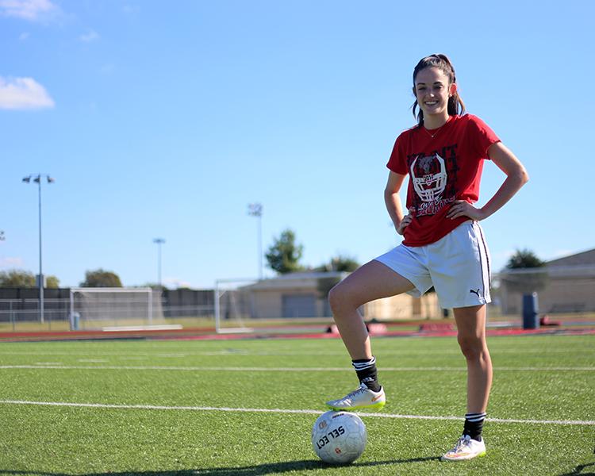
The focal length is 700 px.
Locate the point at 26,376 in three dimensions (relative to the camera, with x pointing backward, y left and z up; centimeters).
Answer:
(-840, 325, -166)

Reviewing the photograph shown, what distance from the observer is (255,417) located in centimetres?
518

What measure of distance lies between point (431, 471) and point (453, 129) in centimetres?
186

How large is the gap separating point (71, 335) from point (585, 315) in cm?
2151

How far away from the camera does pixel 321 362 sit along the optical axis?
1102 centimetres

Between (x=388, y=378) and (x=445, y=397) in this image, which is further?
(x=388, y=378)

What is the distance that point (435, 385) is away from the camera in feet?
24.4

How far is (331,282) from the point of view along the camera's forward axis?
148 feet

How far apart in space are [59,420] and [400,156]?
3.03 metres

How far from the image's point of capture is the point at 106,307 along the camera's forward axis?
131ft

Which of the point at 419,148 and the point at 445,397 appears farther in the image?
the point at 445,397

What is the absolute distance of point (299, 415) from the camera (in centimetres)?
528

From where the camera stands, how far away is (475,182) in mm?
3979

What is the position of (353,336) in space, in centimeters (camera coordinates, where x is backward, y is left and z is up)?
(-400, -32, -57)

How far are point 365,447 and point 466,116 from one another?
1944 mm

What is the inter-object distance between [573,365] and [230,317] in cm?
2927

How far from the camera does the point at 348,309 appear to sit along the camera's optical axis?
3.94 meters

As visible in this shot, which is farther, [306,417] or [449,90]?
[306,417]

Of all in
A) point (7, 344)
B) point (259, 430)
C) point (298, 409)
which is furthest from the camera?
point (7, 344)

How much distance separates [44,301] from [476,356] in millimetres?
38494

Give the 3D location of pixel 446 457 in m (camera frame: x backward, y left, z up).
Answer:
(-3.71, -0.79, -1.16)

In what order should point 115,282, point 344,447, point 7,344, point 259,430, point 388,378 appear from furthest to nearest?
1. point 115,282
2. point 7,344
3. point 388,378
4. point 259,430
5. point 344,447

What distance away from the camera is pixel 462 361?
35.2ft
